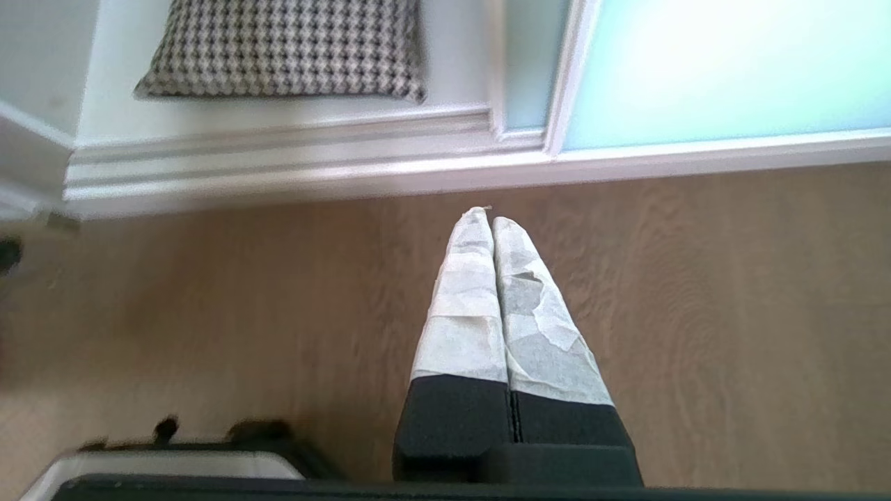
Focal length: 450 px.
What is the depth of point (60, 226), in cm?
77.5
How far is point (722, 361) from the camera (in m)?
0.660
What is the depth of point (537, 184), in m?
0.734
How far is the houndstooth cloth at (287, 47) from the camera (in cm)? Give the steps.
Actual size ≈ 38.4 cm
Edges: (160, 45), (418, 51)
Size in pixels = √((418 - 160)² + (51 - 45)²) = 258 px
Distance from the camera = focal length · actual size / size in pixels = 450 · 38.4 / 258 = 67.0 cm
